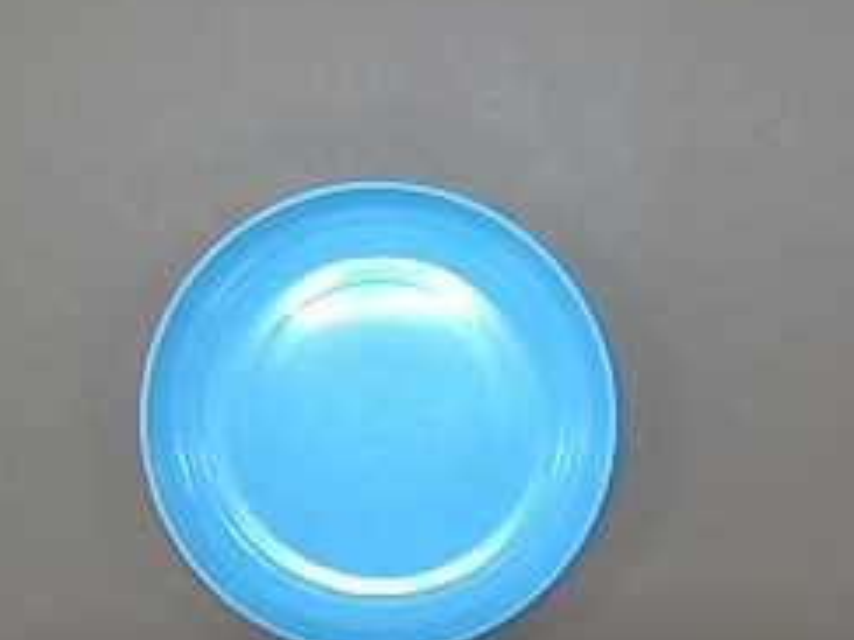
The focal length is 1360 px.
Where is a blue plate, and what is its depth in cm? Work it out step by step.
Location: (383, 396)
Opposite edges: (141, 419), (614, 419)
Apparent span = 614 − 141 = 473 px
Actual span ≈ 19.7 cm
Depth = focal length × actual span ÷ apparent span = 1360 × 19.7 ÷ 473 = 56.6 cm
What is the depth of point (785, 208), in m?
0.585
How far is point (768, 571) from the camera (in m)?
0.587
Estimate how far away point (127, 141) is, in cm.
58.7
